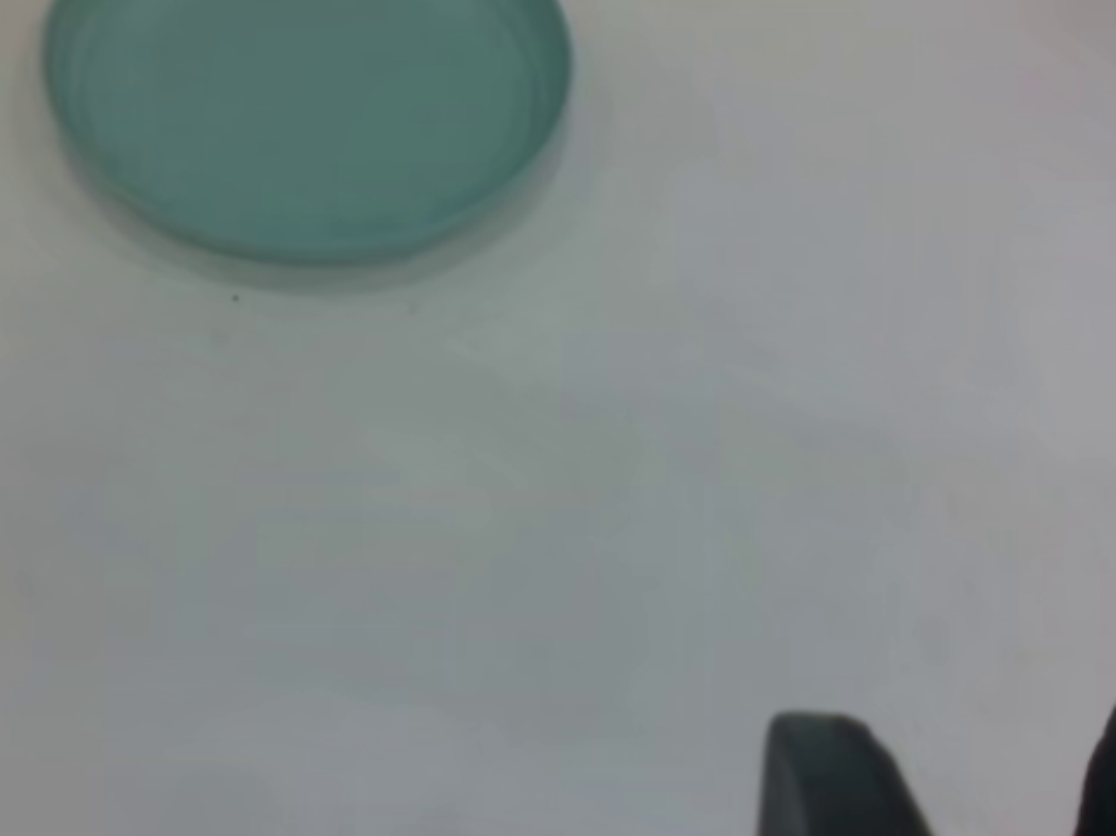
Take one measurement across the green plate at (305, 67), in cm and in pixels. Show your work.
Actual size ~ 20.4 cm
Opposite edges: (46, 70), (569, 70)
Apparent size = 569 - 46 = 523 px
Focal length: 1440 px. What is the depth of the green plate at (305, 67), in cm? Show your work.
Depth = focal length * actual size / apparent size = 1440 * 20.4 / 523 = 56.2 cm
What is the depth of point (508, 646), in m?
0.461
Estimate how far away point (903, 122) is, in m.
0.587
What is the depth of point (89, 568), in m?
0.469
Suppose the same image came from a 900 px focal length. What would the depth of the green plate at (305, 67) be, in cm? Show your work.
Depth = focal length * actual size / apparent size = 900 * 20.4 / 523 = 35.1 cm
